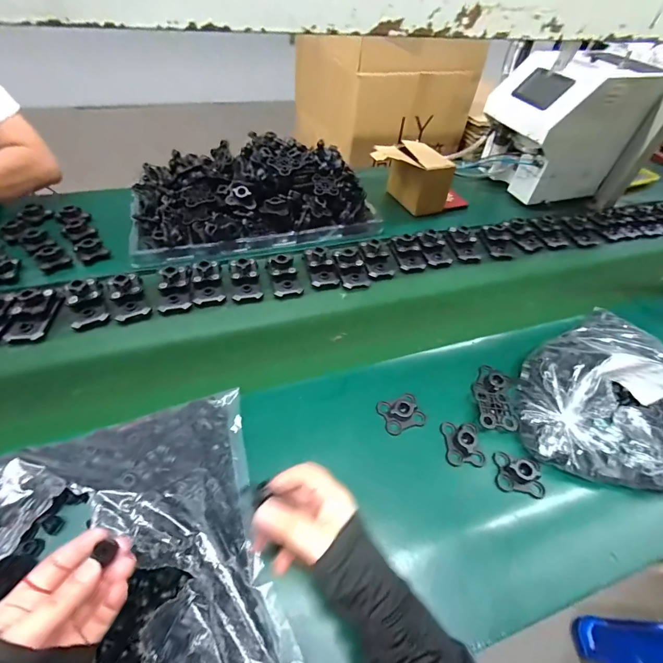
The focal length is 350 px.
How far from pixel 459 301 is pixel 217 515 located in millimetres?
530

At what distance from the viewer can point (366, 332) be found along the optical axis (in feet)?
1.975

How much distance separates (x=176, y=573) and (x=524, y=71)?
3.716 ft

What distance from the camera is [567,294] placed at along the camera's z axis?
0.718 meters

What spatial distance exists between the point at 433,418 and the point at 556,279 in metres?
0.444

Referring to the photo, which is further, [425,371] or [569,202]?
[569,202]

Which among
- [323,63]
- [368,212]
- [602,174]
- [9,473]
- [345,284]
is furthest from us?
[323,63]

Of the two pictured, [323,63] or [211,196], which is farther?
[323,63]

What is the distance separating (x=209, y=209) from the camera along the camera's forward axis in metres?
0.708

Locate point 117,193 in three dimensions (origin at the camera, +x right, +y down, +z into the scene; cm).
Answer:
(-45.8, -29.5, 75.8)

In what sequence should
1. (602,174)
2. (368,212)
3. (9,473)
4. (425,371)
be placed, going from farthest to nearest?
(602,174)
(368,212)
(425,371)
(9,473)

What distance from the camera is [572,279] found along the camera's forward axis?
739mm

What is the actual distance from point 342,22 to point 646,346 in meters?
0.606

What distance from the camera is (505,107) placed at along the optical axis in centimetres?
82.6

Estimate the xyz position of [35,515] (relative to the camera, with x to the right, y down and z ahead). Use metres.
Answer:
(-0.301, 0.187, 0.360)

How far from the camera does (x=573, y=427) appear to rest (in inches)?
17.99

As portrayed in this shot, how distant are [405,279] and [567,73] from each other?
1.851ft

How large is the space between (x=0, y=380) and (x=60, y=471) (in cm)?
21.9

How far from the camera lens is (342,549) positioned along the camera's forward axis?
281mm

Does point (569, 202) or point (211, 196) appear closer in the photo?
point (211, 196)

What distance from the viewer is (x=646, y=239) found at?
0.836 meters

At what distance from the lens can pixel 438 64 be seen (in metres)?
0.927

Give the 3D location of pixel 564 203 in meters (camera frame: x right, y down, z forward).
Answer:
(0.626, -0.345, 0.950)
